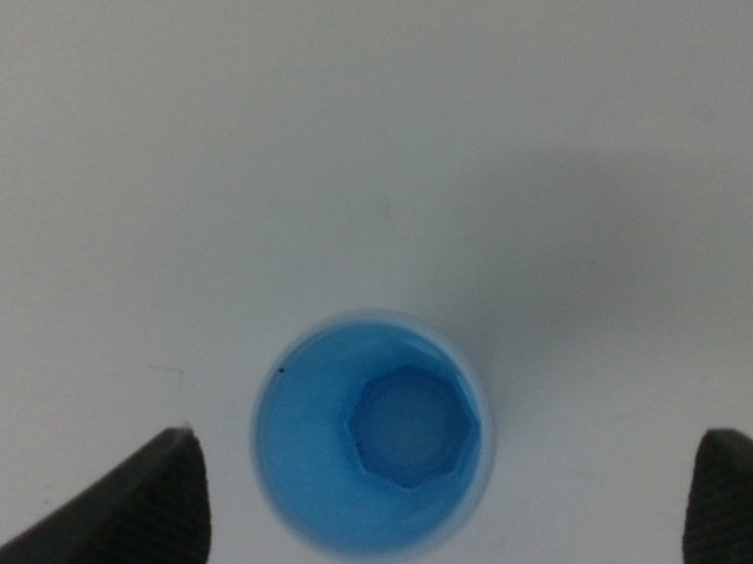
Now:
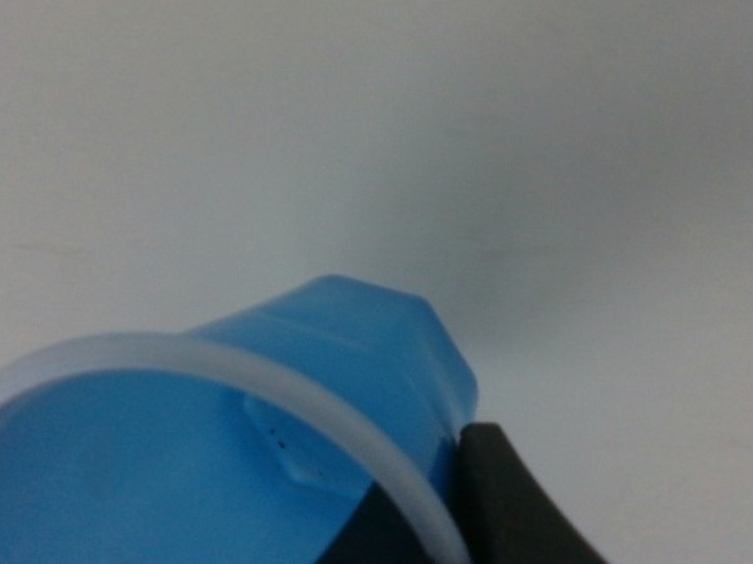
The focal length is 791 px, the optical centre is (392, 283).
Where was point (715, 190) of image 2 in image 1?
[547, 329]
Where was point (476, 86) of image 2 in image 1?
[413, 273]
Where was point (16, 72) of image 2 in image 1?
[142, 268]
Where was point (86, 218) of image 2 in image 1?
[176, 354]
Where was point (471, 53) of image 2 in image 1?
[409, 255]
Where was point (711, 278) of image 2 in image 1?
[550, 380]
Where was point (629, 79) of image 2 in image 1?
[496, 269]
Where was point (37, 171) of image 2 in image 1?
[148, 325]
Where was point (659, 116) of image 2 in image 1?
[514, 288]
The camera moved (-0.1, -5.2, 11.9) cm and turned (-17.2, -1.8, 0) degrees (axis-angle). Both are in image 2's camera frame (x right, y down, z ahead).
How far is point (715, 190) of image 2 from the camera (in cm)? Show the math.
In image 1: (547, 329)
Lens distortion: small
Corrected for the turn = (547, 329) rotated by (17.2, 1.8, 0) degrees = (578, 87)
Shift in x = 578 - 715 = -137 px
Pixels from centre = 578 - 392 = 186 px
Depth = (focal length * move right - pixels from centre * move ahead) / shift = (791 * (-0.1) - 186 * 11.9) / (-137) = (-79.1 - 2213.4) / (-137) = -2292.5 / (-137) = 16.7 cm
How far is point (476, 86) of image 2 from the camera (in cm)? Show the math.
In image 1: (413, 273)
Lens distortion: small
Corrected for the turn = (413, 273) rotated by (17.2, 1.8, 0) degrees = (440, 27)
Shift in y = 27 - 86 = -59 px
Pixels from centre = 27 - 283 = -256 px
Depth = (focal length * move down - pixels from centre * move ahead) / shift = (791 * (-5.2) - (-256) * 11.9) / (-59) = (-4113.2 - (-3046.4)) / (-59) = -1066.8 / (-59) = 18.1 cm
